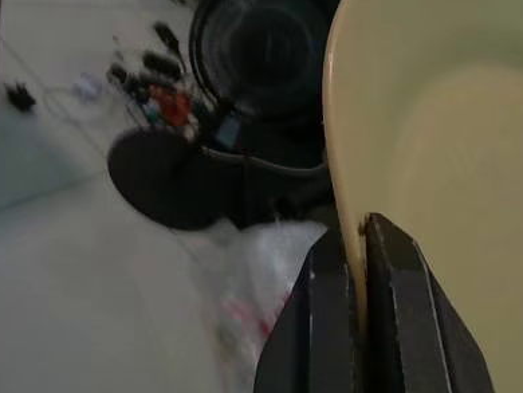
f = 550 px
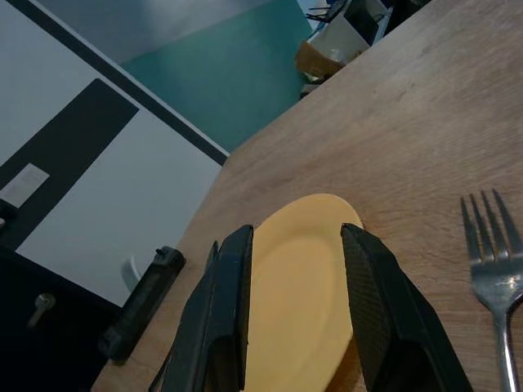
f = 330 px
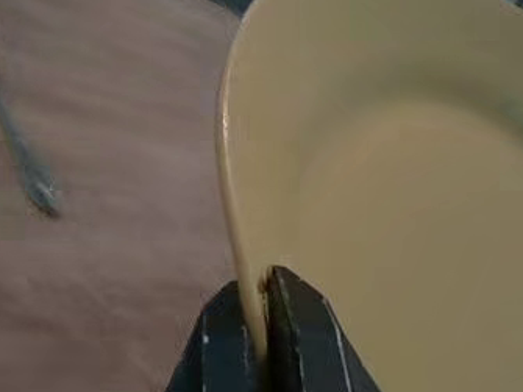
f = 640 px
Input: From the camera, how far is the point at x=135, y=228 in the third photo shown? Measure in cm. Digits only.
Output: 37.0
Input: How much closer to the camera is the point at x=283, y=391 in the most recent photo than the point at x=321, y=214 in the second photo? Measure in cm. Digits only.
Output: 21.7
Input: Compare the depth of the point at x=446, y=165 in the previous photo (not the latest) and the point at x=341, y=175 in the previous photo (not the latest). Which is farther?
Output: point at x=341, y=175 in the previous photo (not the latest)
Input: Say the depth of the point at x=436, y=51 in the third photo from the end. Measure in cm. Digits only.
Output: 14.4
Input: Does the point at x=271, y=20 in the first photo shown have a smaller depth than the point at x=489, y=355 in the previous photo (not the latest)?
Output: no
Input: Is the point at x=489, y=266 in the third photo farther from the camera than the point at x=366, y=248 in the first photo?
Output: yes
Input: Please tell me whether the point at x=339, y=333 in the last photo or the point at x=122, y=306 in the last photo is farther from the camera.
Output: point at x=122, y=306 in the last photo
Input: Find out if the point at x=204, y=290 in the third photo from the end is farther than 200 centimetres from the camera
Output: no
